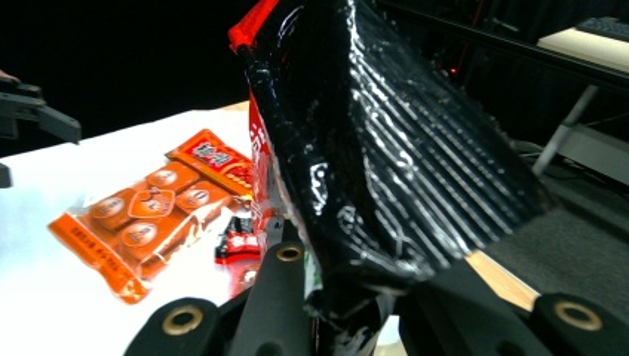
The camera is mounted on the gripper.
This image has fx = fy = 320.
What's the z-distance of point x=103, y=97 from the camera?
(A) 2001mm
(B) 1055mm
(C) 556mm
(B)

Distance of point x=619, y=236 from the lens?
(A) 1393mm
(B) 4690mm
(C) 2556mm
(A)

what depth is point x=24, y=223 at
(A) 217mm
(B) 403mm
(B)

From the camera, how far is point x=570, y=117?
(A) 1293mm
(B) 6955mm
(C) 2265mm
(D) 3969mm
(A)

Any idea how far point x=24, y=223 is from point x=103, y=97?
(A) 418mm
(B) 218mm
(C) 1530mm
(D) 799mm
(D)

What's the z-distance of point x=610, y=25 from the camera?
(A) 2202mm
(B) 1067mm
(B)

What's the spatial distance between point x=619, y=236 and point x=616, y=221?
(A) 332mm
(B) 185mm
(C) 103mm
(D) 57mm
(C)

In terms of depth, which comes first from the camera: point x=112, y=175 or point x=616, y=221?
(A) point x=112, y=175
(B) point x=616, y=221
(A)

